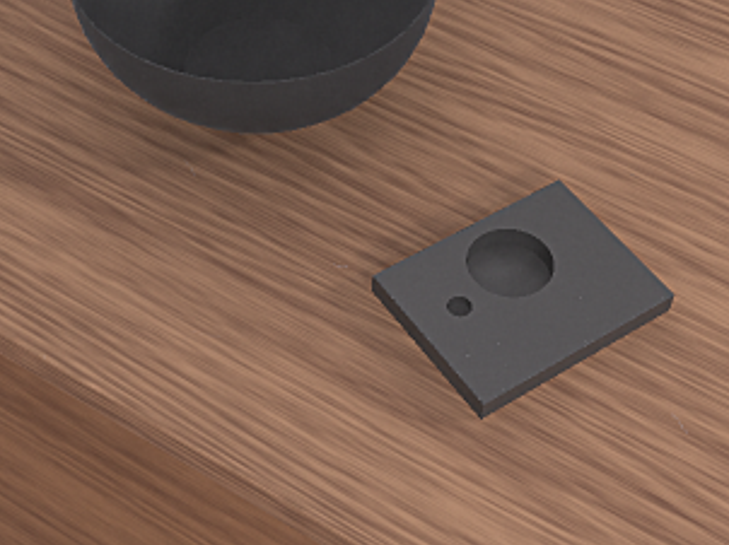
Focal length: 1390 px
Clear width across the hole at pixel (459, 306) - 1.5 centimetres
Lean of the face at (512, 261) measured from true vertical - 90 degrees
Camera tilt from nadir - 39 degrees
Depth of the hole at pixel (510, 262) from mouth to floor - 1.5 centimetres
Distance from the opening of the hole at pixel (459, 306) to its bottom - 0.6 centimetres
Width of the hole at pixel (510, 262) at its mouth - 5.4 centimetres
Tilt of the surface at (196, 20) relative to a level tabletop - 33 degrees
